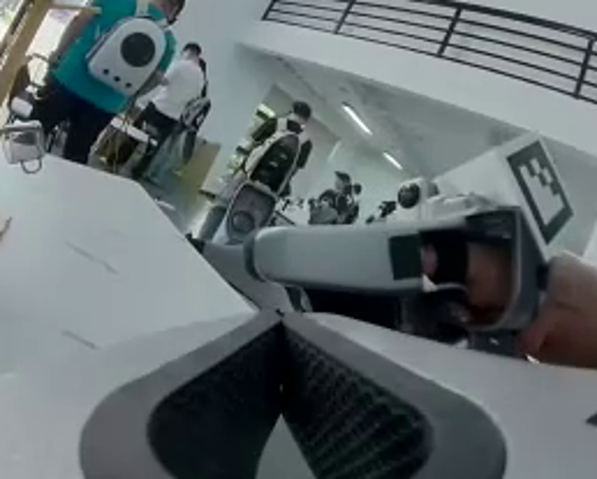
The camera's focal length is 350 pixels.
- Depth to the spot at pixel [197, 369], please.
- Depth: 81 millimeters.
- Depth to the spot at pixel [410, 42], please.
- Depth: 3609 millimeters.
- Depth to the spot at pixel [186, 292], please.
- Depth: 604 millimeters.
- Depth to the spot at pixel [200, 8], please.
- Depth: 4025 millimeters.
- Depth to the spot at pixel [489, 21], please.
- Depth: 3135 millimeters.
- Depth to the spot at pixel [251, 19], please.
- Depth: 4621 millimeters.
